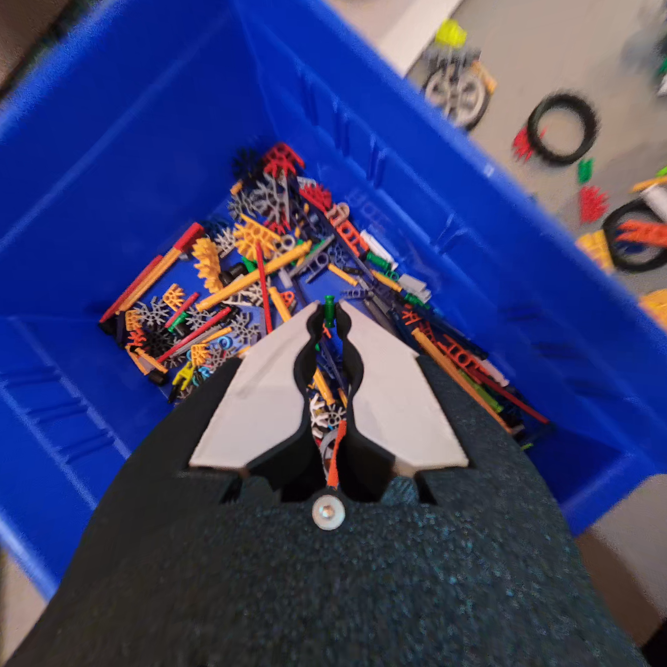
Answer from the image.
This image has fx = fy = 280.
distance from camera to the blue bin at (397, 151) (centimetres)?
About 11.4cm.
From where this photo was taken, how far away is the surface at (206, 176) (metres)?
About 0.177m.
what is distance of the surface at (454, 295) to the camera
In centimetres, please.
About 15.9cm.
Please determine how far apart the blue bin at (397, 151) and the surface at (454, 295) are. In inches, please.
About 3.2in.
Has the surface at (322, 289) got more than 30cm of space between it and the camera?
No.
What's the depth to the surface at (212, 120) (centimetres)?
About 15.3cm.
